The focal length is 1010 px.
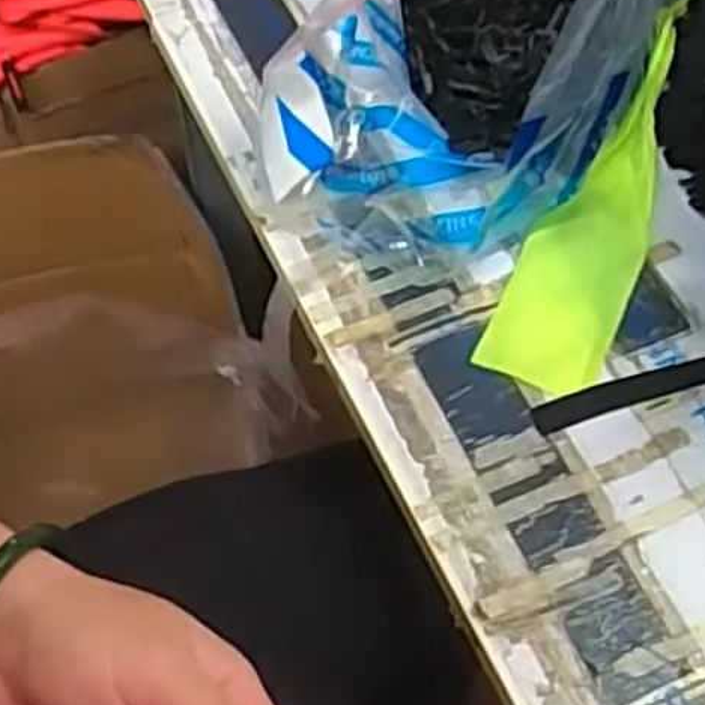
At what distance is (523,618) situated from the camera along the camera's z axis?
42.5cm

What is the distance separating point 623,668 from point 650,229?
0.763 ft

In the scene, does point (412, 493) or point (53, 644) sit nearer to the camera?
point (53, 644)

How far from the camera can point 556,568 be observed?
0.435 m

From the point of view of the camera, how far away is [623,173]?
0.550 metres

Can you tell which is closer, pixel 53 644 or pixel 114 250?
pixel 53 644

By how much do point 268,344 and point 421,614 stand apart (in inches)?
12.90

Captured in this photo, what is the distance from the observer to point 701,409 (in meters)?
0.479

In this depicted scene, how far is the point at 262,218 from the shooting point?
1.738 feet

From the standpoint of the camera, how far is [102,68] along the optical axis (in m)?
0.994

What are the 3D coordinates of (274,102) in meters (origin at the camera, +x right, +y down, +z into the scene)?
(-0.037, -0.118, 0.481)

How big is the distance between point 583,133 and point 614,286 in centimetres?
8.3

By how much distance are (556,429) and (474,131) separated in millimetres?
171

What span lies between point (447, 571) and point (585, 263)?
7.13 inches

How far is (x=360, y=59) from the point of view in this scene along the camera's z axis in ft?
1.772

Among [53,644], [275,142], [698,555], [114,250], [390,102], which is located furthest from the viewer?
[114,250]

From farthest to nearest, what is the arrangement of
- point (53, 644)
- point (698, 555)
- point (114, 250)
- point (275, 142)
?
point (114, 250), point (275, 142), point (698, 555), point (53, 644)

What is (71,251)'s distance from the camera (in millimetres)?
1088

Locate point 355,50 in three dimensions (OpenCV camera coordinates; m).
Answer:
(0.001, -0.158, 0.537)

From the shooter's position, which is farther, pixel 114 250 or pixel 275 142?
pixel 114 250

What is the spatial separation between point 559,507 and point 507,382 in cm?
6.7

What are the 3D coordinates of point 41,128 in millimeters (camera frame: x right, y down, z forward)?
(-312, -224, 1013)

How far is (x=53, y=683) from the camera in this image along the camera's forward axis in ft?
0.989
